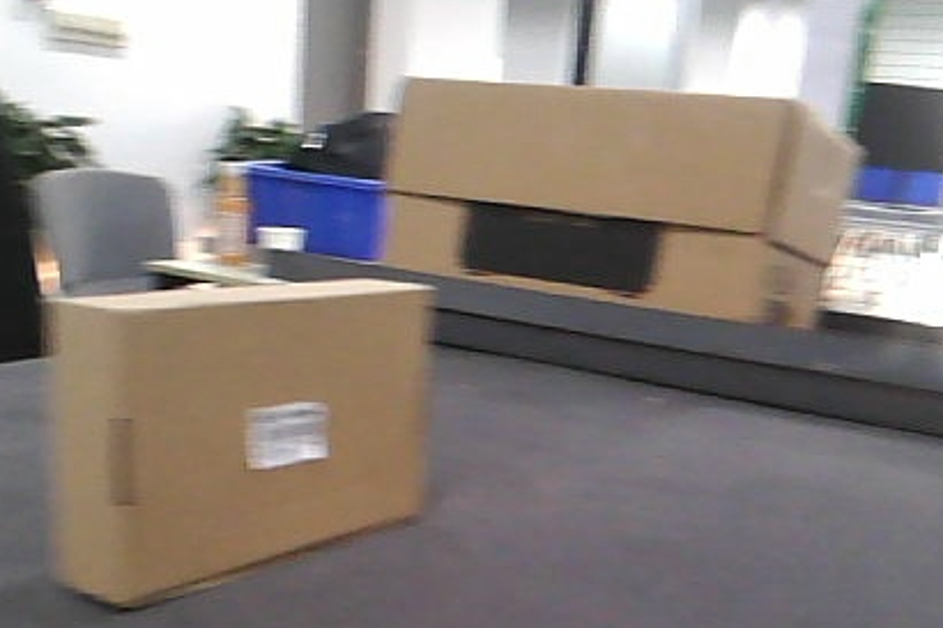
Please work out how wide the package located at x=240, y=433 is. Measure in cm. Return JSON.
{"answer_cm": 15.1}
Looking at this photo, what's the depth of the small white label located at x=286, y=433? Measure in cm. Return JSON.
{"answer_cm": 61.0}
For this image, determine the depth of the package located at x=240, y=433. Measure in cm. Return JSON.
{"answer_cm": 58.6}
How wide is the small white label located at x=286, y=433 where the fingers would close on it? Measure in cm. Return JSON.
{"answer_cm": 3.2}
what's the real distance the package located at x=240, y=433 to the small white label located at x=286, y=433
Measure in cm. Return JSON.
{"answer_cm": 3.1}
